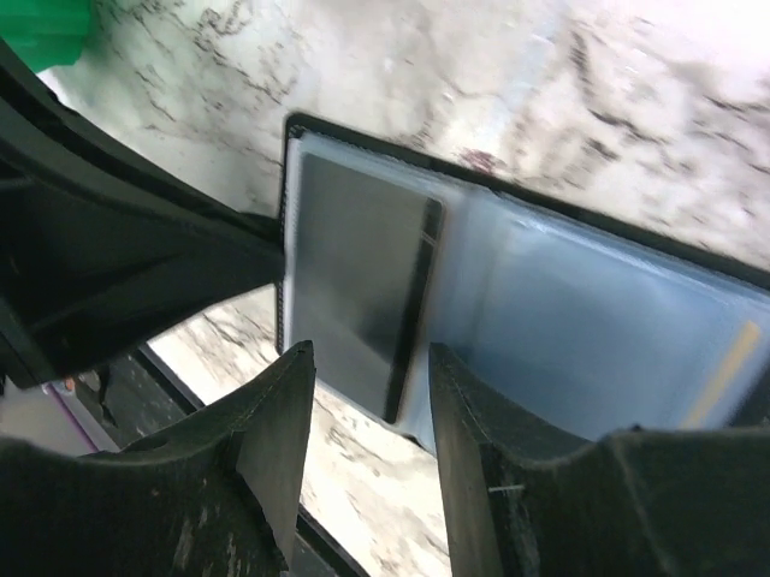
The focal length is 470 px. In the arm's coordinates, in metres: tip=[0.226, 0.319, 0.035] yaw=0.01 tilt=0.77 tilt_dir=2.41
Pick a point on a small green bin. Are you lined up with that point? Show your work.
Small green bin: at (46, 30)
Spot straight below the gripper: (389, 341)
Gap right in the image ≈ -0.159 m
Gap up in the image ≈ 0.104 m
Image right, in the arm's axes = (cos(yaw), sin(yaw)) = (cos(0.01), sin(0.01)) = (1.000, 0.010)
Image up, in the arm's axes = (-sin(yaw), cos(yaw)) = (-0.010, 1.000)
Move = gap right × image right + gap up × image up = -0.159 × (1.000, 0.010) + 0.104 × (-0.010, 1.000) = (-0.160, 0.102) m
Goal = tip + move = (0.226, 0.319) + (-0.160, 0.102) = (0.066, 0.421) m
Length of the move = √((-0.160)² + 0.102²) = 0.190 m
Lined up (within 0.02 m)? 0.190 ≥ 0.02, so no
